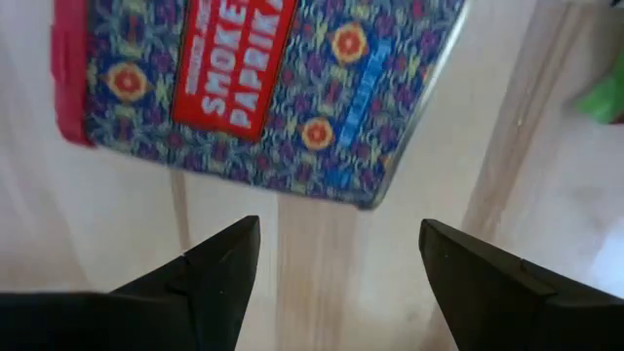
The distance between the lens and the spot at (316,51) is 7 centimetres.
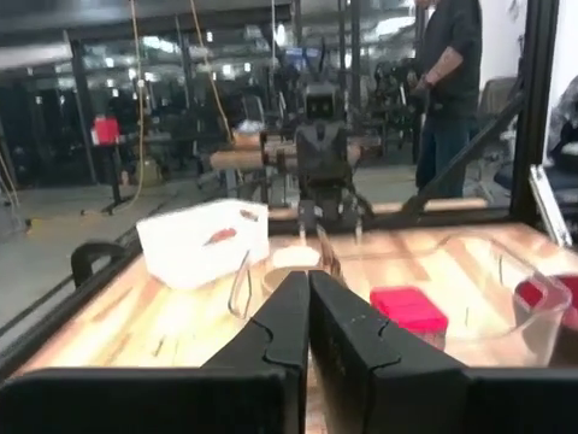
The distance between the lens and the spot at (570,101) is 247 centimetres.
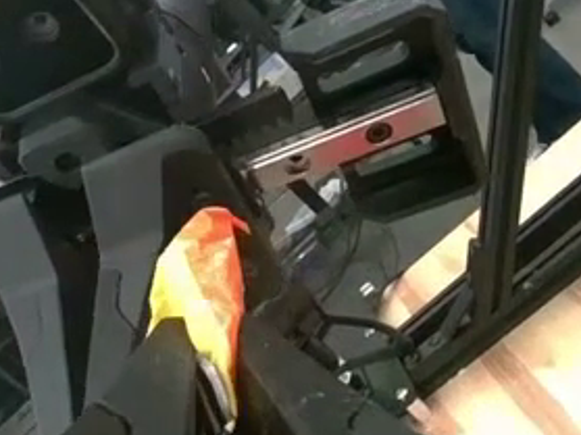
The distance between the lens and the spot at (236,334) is 9 centimetres.
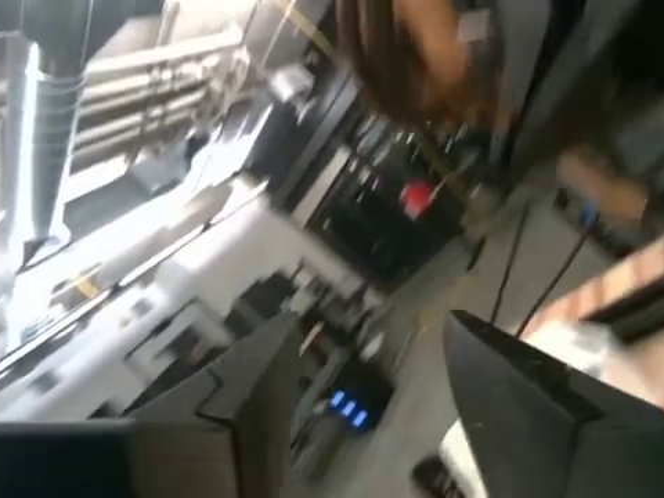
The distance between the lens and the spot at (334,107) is 469 centimetres.
